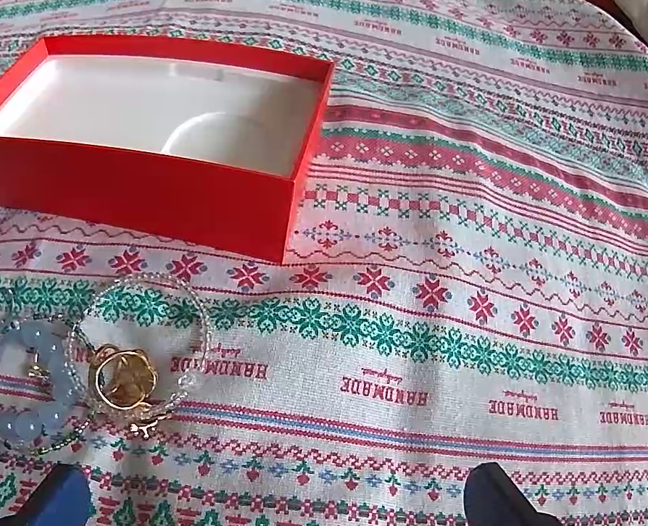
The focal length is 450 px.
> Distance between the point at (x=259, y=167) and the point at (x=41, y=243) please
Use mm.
121
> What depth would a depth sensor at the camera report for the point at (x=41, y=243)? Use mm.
201
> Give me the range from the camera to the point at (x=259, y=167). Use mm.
201
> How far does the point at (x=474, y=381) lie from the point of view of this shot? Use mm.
197
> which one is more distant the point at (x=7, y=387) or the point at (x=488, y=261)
point at (x=488, y=261)
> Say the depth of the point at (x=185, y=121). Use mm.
215
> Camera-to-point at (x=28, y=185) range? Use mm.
195
